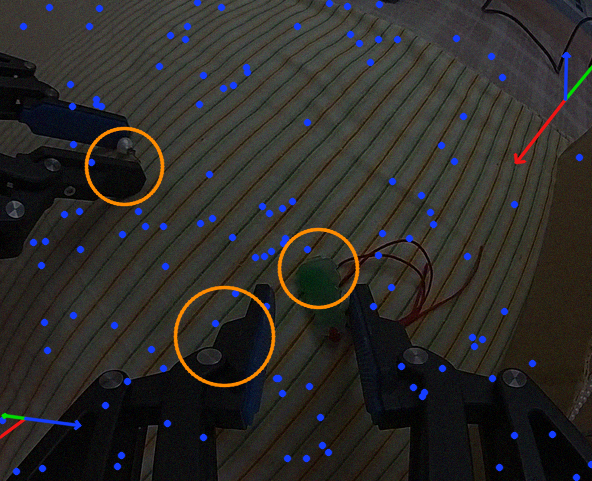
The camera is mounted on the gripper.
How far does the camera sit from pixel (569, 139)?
It's 162 millimeters away.
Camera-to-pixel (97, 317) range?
Maybe 120 millimeters.
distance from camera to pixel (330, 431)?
113 millimeters from the camera.
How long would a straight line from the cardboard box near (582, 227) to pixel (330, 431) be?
My estimate is 134 millimeters.
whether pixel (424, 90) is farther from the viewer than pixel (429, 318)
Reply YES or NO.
YES
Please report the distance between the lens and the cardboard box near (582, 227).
Its depth is about 102 millimeters.
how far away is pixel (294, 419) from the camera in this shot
Roughly 114 millimeters.
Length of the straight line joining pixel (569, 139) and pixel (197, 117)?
Approximately 237 millimeters.
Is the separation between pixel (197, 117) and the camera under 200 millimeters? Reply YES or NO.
YES
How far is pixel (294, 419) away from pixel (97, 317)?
Estimated: 90 millimeters.
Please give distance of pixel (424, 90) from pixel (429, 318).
Just about 122 millimeters.
